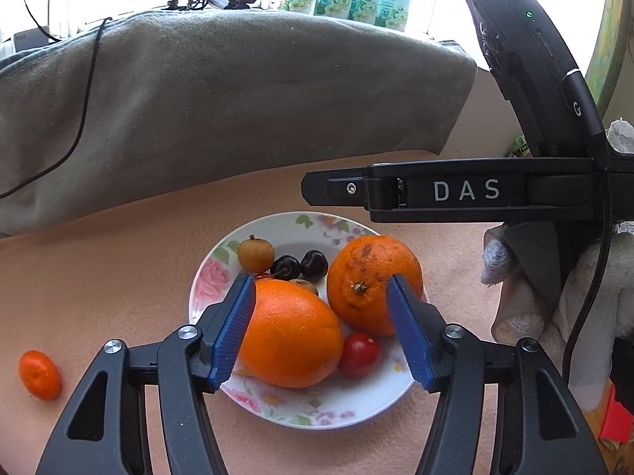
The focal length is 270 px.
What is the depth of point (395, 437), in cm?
13.5
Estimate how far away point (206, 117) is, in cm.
21.9
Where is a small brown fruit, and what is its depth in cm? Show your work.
Location: (256, 253)
Endpoints: (238, 246), (272, 263)
Apparent span = √((272 − 238)² + (263 − 246)²) = 38 px
Actual span ≈ 2.9 cm
Depth = focal length × actual span / apparent span = 270 × 2.9 / 38 = 20.6 cm
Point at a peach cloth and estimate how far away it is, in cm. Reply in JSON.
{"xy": [158, 247], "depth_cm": 22.1}
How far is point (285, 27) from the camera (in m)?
0.21
